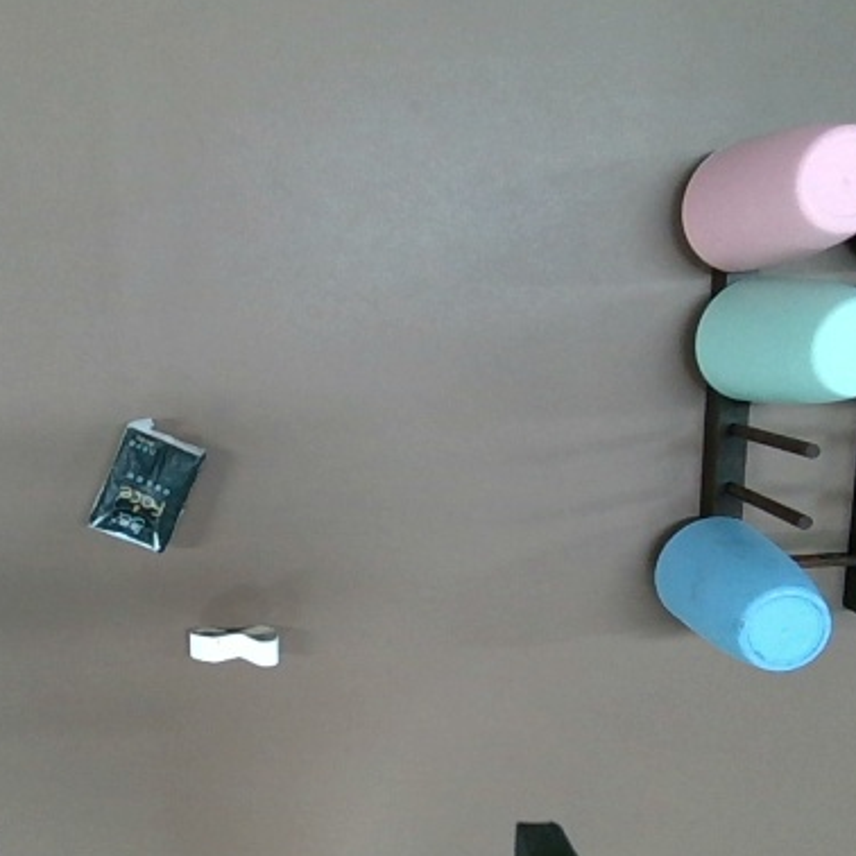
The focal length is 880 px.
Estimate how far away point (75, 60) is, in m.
0.56
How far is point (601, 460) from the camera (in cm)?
62.1
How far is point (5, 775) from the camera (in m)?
0.67
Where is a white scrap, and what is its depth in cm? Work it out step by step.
Location: (236, 646)
Edges: (189, 646), (279, 646)
Size in pixels = 279 - 189 = 90 px
Actual size ≈ 6.5 cm
Depth = focal length · actual size / size in pixels = 880 · 6.5 / 90 = 63.6 cm
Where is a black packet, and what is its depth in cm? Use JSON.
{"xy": [148, 488], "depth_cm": 58.1}
